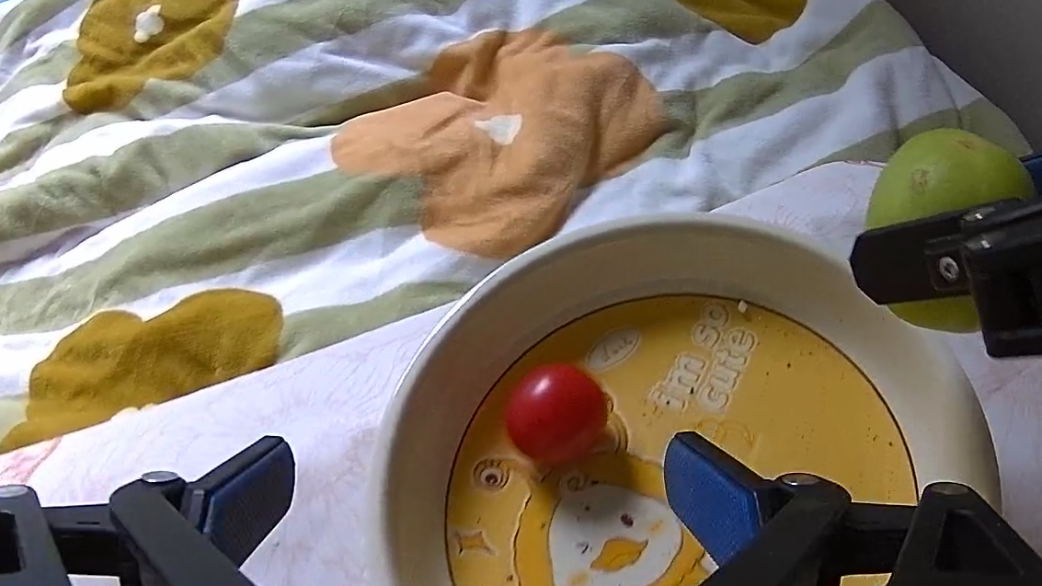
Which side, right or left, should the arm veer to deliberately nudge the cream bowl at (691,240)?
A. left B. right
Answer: B
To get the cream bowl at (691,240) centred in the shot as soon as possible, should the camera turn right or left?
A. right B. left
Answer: A
